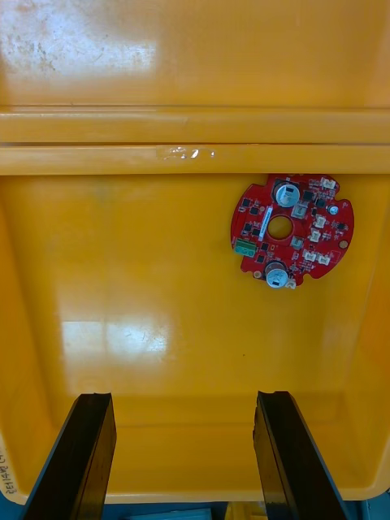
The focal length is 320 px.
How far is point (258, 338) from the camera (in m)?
0.296
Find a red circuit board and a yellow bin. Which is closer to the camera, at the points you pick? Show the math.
Red circuit board: pixel (316, 240), depth ≈ 23.8 cm
Yellow bin: pixel (123, 166), depth ≈ 17.4 cm
Depths: 17.4 < 23.8
Answer: yellow bin
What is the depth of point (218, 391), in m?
0.321
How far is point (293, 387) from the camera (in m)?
0.320
